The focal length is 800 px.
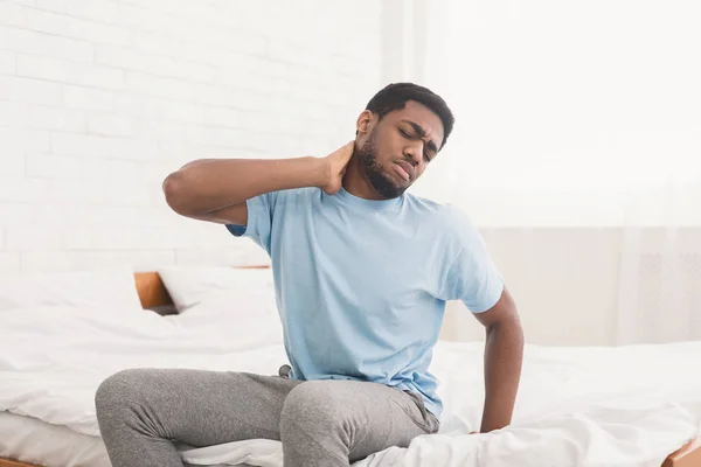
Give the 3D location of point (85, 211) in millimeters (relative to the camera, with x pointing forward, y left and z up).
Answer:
(2814, 929, 76)

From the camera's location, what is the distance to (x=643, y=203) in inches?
121

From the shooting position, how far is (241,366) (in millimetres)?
2270

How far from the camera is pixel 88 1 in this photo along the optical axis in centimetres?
283

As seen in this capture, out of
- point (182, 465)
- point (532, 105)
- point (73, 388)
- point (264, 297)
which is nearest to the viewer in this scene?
point (182, 465)

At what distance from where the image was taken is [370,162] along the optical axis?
158 centimetres

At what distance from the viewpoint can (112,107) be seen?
2.89 m

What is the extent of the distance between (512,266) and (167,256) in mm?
1473

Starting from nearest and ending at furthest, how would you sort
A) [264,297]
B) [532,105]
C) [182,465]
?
[182,465] → [264,297] → [532,105]

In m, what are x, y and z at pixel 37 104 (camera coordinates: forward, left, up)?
(2.69, 1.05, 0.43)

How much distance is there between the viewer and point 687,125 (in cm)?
296

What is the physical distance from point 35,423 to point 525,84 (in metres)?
2.42

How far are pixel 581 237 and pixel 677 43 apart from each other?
2.71 ft

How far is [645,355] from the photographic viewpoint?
2297mm

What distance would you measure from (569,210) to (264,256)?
1292mm

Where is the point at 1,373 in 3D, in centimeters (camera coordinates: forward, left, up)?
(214, 93, -37)

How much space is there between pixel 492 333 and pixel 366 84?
7.94 ft

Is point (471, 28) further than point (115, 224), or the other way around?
point (471, 28)

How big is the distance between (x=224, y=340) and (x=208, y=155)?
90cm

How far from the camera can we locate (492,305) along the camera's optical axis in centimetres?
161

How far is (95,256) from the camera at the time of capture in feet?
9.34

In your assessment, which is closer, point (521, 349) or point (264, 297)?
point (521, 349)

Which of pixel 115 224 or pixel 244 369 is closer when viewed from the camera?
pixel 244 369
